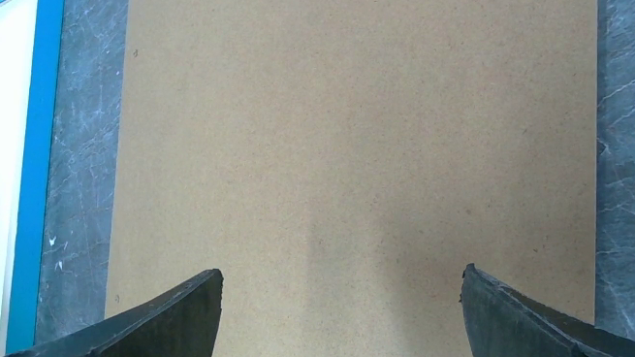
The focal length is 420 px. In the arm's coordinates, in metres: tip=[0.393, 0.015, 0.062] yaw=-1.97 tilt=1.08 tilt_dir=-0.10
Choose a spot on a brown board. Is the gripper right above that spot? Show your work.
Brown board: at (357, 142)
Spot straight below the gripper: (397, 277)
Error right in the image ≈ -0.019 m
Error up in the image ≈ 0.069 m
Image right, in the arm's axes = (cos(yaw), sin(yaw)) = (cos(-1.97), sin(-1.97)) = (-0.389, -0.921)
Image up, in the arm's axes = (-sin(yaw), cos(yaw)) = (0.921, -0.389)
Move = error right * image right + error up * image up = -0.019 * (-0.389, -0.921) + 0.069 * (0.921, -0.389) = (0.071, -0.009) m
Goal = tip + move = (0.393, 0.015) + (0.071, -0.009) = (0.464, 0.006) m
Distance to move = sqrt(0.071^2 + (-0.009)^2) = 0.072 m
Lined up (within 0.02 m)? 0.072 >= 0.02, so no
